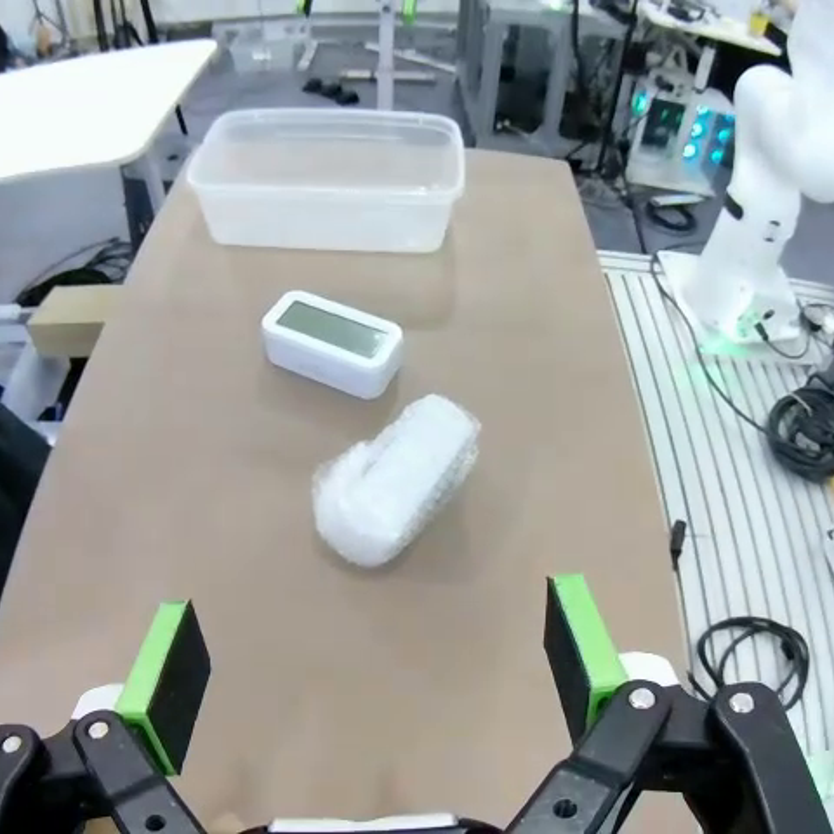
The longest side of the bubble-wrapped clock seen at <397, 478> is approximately 160mm.
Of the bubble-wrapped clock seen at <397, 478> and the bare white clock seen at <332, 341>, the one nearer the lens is the bubble-wrapped clock.
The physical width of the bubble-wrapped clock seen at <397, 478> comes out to 80mm.
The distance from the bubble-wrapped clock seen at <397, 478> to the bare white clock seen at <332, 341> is 187mm.
